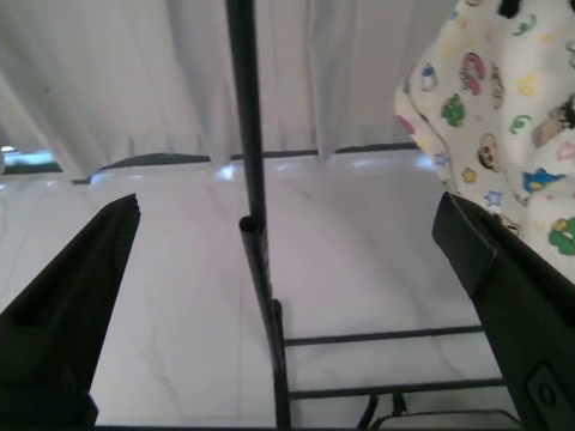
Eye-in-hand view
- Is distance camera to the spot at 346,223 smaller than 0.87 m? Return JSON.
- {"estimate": false}
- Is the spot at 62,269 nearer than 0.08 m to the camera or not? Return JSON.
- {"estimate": false}
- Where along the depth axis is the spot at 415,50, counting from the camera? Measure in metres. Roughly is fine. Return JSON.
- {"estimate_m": 1.2}
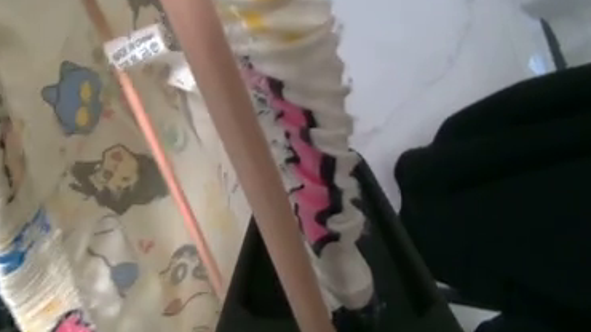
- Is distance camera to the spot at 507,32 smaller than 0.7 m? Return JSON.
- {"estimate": false}
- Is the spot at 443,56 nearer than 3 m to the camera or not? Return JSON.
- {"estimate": true}
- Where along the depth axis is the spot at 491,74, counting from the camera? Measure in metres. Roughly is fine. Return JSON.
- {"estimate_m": 1.4}
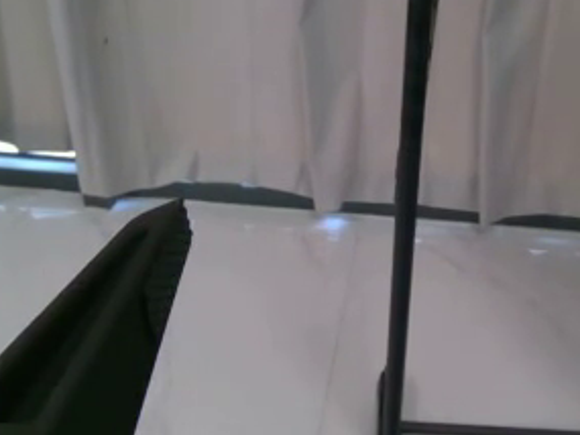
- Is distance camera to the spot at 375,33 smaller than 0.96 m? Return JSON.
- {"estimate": false}
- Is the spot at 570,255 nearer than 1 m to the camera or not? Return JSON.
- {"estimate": false}
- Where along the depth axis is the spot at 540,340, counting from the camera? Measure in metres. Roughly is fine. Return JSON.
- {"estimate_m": 1.2}
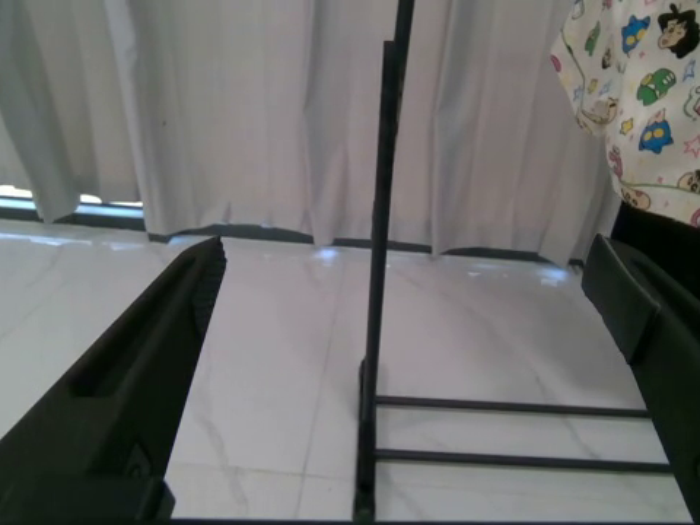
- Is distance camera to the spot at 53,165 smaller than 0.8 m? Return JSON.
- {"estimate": false}
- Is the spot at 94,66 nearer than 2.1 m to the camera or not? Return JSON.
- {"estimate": true}
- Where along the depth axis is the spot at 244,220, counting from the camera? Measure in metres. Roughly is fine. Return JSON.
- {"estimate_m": 1.7}
